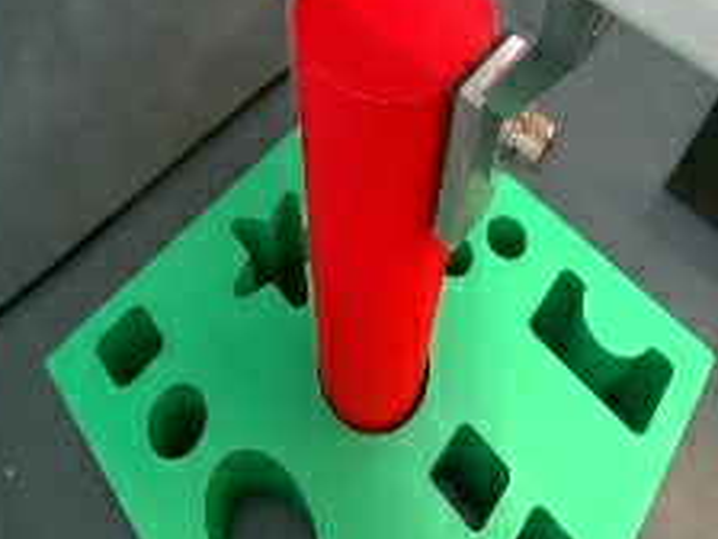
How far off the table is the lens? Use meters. 0.264
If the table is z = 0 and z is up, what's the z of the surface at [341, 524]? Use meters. 0.048
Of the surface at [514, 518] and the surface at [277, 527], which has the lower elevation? surface at [277, 527]
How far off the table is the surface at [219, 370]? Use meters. 0.048
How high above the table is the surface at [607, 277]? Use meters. 0.048
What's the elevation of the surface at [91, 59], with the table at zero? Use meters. 0.051
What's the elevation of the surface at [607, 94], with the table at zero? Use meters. 0.000
